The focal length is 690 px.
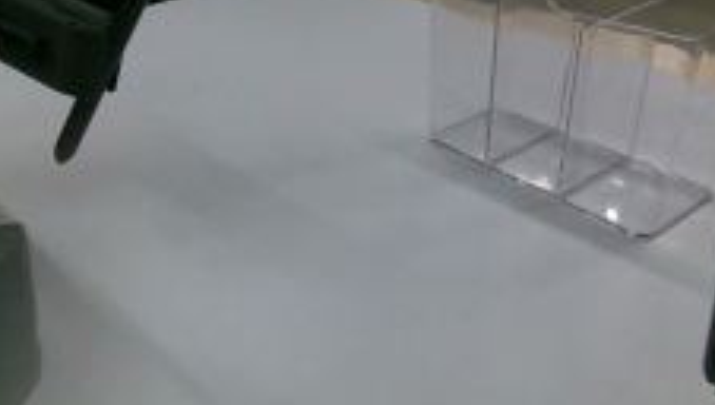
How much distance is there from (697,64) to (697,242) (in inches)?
3.00

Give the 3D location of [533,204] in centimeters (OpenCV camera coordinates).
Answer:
(7.6, 0.1, 30.9)

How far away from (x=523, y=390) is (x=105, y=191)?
216 millimetres

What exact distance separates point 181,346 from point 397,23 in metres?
0.35

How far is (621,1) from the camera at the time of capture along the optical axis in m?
0.31

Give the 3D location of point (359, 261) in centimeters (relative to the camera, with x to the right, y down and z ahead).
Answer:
(0.0, 2.3, 27.7)

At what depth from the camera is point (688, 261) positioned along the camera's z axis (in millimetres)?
273

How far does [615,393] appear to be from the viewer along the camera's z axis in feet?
0.71

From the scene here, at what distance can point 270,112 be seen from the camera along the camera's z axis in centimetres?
39.8

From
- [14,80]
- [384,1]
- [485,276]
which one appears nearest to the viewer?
[485,276]

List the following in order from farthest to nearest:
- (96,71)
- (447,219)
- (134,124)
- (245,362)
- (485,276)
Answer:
1. (134,124)
2. (447,219)
3. (485,276)
4. (245,362)
5. (96,71)

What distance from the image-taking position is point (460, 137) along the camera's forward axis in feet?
1.13

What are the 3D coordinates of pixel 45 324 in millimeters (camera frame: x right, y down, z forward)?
(-116, 45, 248)

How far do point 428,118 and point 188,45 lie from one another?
0.23 meters

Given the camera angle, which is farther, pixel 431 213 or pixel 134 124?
pixel 134 124

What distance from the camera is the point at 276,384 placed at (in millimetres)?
222

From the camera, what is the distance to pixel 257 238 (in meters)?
0.29

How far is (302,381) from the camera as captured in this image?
0.733 ft

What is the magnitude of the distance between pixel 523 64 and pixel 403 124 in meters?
0.10

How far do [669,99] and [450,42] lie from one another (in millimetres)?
106

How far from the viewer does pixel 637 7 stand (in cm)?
28.7

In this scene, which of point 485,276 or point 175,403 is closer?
point 175,403
